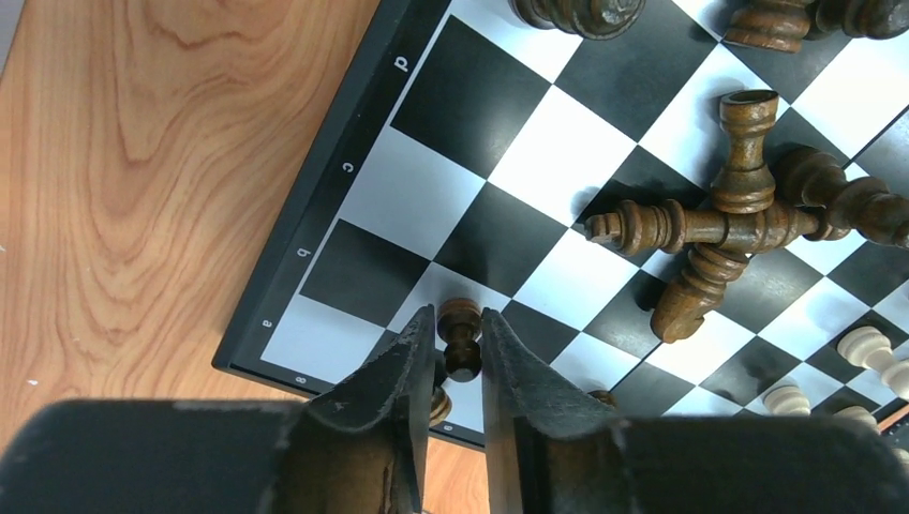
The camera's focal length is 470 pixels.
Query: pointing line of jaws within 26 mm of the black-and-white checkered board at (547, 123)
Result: No.
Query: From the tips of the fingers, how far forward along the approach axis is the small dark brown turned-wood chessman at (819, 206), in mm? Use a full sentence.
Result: The axial distance from the jaws to the small dark brown turned-wood chessman at (819, 206) is 16 mm.
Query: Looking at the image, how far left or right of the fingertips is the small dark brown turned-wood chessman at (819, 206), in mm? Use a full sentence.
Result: The side offset from the fingertips to the small dark brown turned-wood chessman at (819, 206) works out to 105 mm to the right.
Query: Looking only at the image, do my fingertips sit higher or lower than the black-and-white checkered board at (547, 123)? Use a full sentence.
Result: In the image, the fingertips appear lower than the black-and-white checkered board at (547, 123).
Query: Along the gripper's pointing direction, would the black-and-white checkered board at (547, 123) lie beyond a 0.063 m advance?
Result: No.
